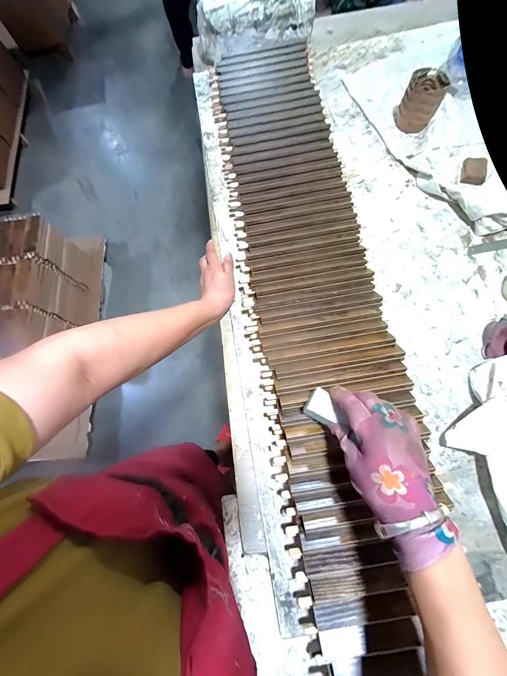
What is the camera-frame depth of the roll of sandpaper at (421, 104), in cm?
47.9
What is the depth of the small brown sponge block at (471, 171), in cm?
46.9
